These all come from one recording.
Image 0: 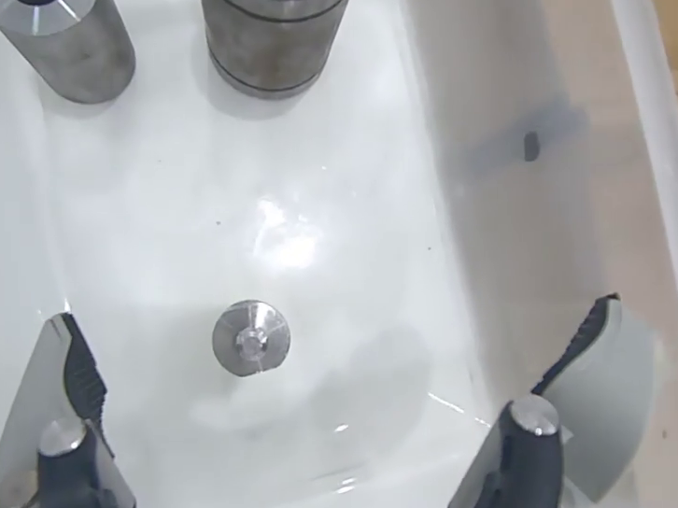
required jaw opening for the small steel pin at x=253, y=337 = 0.025 m
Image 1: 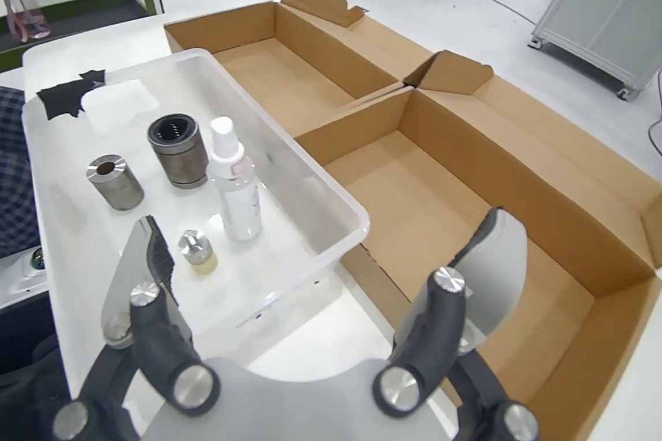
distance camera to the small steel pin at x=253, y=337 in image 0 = 0.141 m
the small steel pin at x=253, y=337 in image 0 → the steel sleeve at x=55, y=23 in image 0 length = 0.113 m
